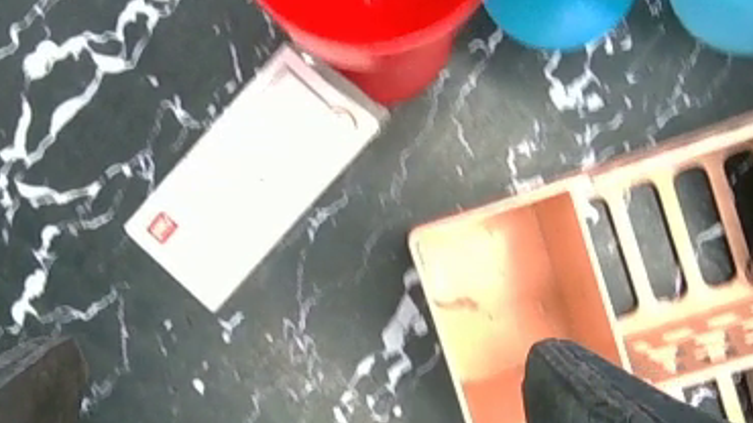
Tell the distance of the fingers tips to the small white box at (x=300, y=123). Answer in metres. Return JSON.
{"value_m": 0.215}
